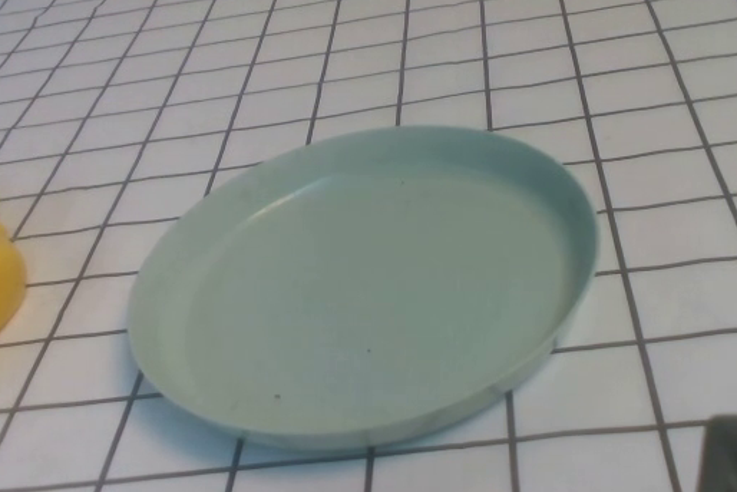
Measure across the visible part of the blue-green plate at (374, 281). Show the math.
True size ≈ 19.5 cm
Opposite edges: (134, 347), (595, 232)
Apparent size = √((595 - 134)² + (347 - 232)²) = 475 px
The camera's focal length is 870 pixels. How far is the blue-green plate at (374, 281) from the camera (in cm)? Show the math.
Distance from the camera = focal length · true size / apparent size = 870 · 19.5 / 475 = 35.7 cm
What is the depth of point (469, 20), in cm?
59.9
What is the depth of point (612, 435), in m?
0.31
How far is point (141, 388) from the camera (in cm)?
36.4
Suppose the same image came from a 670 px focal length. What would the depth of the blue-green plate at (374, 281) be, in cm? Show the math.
Distance from the camera = focal length · true size / apparent size = 670 · 19.5 / 475 = 27.5 cm
